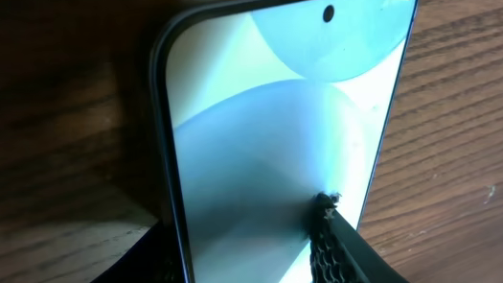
depth of the phone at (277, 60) (centimeters) ... 7
Tool tip up/down in camera frame to the phone ... up
